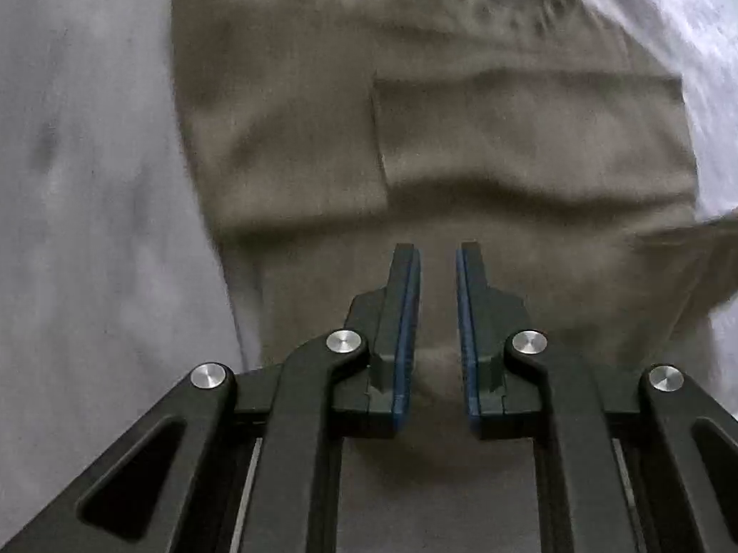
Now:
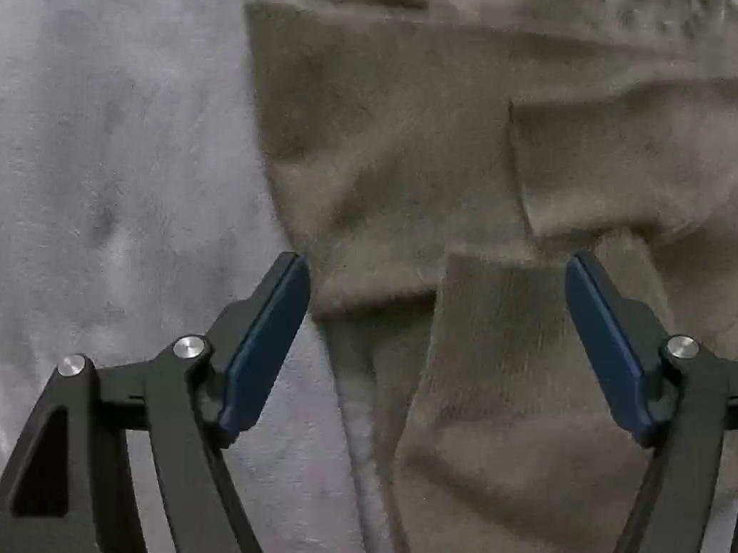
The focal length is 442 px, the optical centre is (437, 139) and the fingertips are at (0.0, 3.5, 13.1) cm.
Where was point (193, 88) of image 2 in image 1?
[122, 42]
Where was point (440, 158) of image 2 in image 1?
[316, 115]
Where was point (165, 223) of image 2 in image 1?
[93, 154]
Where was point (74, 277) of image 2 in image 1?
[14, 198]
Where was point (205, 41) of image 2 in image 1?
[134, 3]
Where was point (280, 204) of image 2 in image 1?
[190, 143]
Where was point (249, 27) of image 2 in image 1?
out of view
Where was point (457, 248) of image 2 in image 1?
[328, 190]
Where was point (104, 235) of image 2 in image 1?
[41, 163]
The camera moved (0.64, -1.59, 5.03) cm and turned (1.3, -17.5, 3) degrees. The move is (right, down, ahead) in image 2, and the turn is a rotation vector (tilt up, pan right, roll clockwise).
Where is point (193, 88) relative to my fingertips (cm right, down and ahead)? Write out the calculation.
In image 1: (122, 42)
Lens distortion: too large to triangulate
Estimated depth: about 18.0 cm
Right of the camera: about -11.2 cm
Down from the camera: about -2.4 cm
From the fingertips = (right, down, depth) - fingertips = (-11.2, -2.4, 18.0) - (0.0, 3.5, 13.1) = (-11.2, -5.9, 4.9) cm
If I closed now, would that point be between the fingertips? no
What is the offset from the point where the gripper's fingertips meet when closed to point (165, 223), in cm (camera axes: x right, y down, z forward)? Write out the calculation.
In image 1: (93, 154)
Lens distortion: too large to triangulate
Estimated depth: about 15.7 cm
Right of the camera: about -11.4 cm
Down from the camera: about 3.5 cm
From the fingertips = (right, down, depth) - fingertips = (-11.4, 3.5, 15.7) - (0.0, 3.5, 13.1) = (-11.4, 0.0, 2.6) cm
If I closed now, would that point be between the fingertips? no
